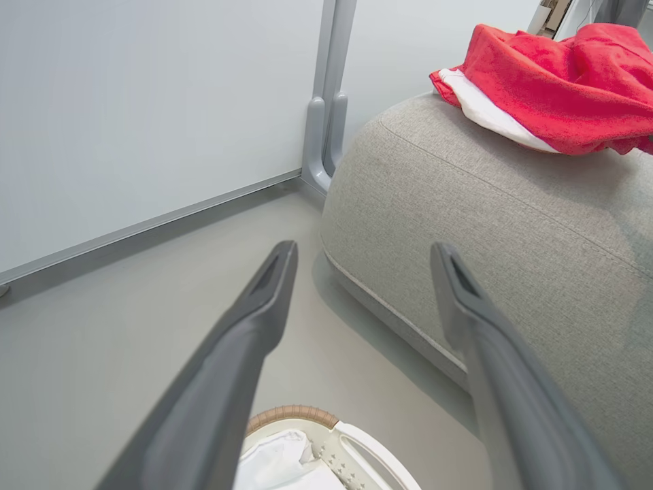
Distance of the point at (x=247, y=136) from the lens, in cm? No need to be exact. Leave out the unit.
59
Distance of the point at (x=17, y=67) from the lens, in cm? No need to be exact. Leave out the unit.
34
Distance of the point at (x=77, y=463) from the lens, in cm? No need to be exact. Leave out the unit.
38
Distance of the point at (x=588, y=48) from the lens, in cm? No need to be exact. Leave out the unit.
28
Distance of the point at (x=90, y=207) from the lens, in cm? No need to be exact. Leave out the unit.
48
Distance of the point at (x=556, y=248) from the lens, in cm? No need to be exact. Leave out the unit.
29
